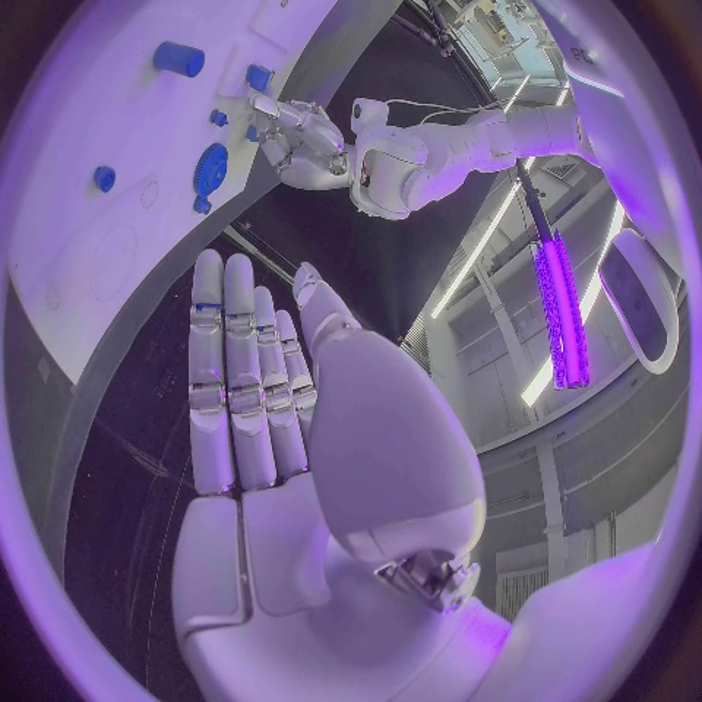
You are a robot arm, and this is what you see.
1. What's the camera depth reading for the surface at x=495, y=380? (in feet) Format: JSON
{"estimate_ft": 7.1}
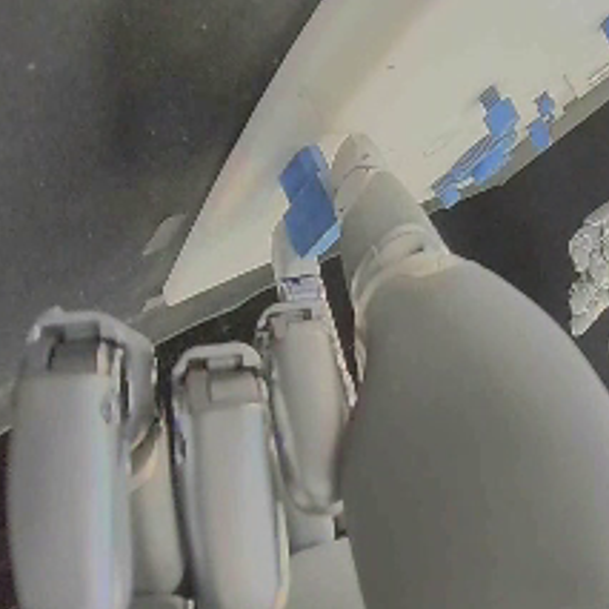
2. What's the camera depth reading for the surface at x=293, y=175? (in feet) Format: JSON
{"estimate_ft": 0.4}
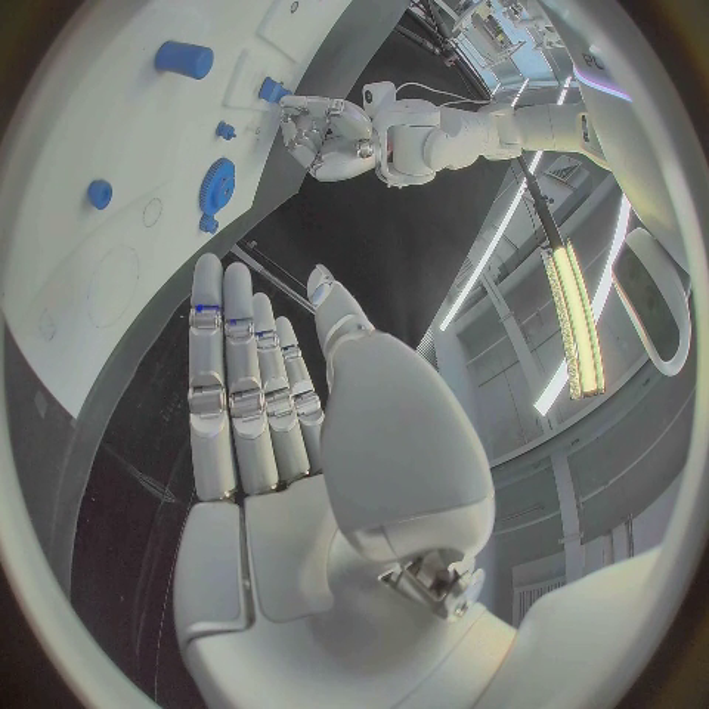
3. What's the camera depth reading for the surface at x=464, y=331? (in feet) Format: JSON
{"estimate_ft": 8.9}
